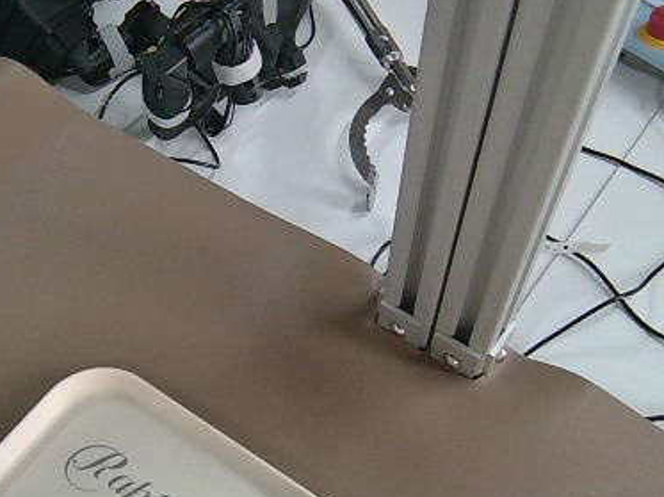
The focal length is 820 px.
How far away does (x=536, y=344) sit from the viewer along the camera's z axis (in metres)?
0.577

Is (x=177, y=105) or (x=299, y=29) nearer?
(x=177, y=105)

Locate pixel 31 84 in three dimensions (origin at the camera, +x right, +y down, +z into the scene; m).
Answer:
(-0.213, -0.117, 0.574)

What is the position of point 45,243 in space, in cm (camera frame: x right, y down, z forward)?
(-17.6, -0.4, 49.2)

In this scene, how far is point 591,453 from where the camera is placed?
42.0cm

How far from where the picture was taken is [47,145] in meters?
0.541

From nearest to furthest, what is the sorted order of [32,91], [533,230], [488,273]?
[533,230], [488,273], [32,91]

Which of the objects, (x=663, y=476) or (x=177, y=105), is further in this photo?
(x=177, y=105)

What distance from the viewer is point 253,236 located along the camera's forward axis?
498 mm

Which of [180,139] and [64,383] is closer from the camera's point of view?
[64,383]

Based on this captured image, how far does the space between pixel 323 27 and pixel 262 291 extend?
0.377 meters

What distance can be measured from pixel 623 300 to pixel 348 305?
0.234m

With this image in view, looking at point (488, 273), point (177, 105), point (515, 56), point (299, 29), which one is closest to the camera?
point (515, 56)

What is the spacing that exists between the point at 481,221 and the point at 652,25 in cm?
44.9

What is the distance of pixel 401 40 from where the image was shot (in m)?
0.770

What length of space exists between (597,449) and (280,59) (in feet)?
1.365

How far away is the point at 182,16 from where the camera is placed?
612mm

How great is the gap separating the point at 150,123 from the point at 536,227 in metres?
0.415

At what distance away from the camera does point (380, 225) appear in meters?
0.640

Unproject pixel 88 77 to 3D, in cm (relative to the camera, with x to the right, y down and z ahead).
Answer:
(-21.5, -15.1, 71.8)

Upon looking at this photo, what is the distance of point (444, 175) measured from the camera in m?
0.349

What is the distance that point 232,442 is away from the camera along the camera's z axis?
40.6 centimetres

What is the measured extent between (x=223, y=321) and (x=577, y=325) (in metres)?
0.262
